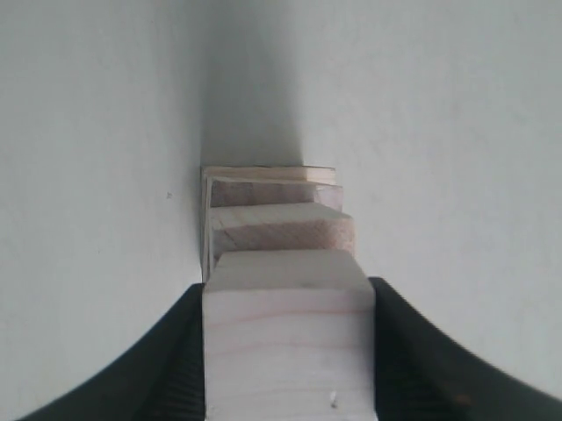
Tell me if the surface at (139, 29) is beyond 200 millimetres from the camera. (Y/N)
Y.

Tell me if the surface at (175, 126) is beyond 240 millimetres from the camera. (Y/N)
Y.

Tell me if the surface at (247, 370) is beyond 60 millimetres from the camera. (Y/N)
Y.

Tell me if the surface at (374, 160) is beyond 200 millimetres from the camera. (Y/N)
Y.

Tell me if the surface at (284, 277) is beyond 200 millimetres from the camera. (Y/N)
N.

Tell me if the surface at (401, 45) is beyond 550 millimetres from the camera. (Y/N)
N.

